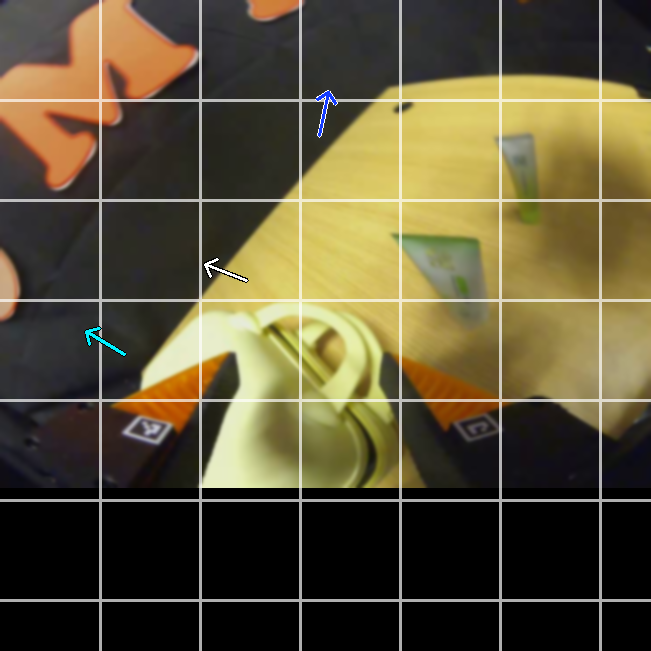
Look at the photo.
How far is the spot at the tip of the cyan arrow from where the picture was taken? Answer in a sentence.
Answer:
It's roughly 17.5 inches from the lens.
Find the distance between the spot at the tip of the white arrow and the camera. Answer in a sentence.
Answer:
That's 24.0 inches.
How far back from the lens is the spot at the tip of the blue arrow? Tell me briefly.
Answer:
Somewhere near 22.2 inches.
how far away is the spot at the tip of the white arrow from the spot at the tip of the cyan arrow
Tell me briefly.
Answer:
About 14.2 inches apart.
